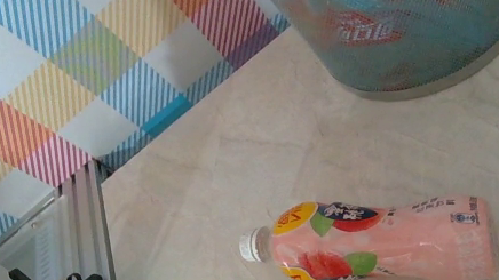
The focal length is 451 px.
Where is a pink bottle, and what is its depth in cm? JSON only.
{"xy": [379, 242], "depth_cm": 33.0}
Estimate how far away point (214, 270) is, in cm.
47.3
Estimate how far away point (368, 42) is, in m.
0.39
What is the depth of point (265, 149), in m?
0.52
